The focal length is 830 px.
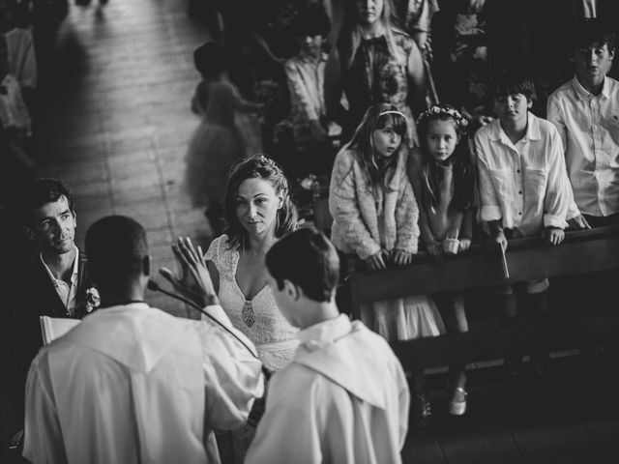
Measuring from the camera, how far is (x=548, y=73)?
565 centimetres

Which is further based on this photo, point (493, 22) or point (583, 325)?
point (493, 22)

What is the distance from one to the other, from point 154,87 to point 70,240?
657 cm

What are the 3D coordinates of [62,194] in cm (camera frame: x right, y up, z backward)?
(-110, 17, -368)

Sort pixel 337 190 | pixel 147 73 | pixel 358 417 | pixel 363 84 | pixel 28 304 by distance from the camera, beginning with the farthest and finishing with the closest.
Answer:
pixel 147 73
pixel 363 84
pixel 337 190
pixel 28 304
pixel 358 417

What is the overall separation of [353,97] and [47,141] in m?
4.69

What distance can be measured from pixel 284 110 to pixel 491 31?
168 cm

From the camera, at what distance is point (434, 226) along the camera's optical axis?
4.27m

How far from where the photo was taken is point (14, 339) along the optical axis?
140 inches

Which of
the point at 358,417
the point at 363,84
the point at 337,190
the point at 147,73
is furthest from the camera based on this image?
the point at 147,73

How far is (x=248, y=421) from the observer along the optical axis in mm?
3230

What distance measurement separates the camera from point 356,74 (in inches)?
208

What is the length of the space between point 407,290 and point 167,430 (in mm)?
1711

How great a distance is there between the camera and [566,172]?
444 centimetres

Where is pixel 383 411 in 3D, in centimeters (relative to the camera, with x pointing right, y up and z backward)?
(23, -56, -260)

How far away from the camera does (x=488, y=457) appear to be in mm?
3906

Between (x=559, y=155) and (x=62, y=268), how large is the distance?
2.57m

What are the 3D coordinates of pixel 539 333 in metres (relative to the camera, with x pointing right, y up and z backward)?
(1.15, -0.51, -4.15)

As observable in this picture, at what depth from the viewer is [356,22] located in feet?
17.7

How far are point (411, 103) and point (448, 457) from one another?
2418 mm

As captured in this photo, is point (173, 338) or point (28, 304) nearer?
point (173, 338)

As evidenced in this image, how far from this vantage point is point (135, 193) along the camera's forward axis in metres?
7.80

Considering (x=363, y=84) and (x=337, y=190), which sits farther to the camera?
(x=363, y=84)
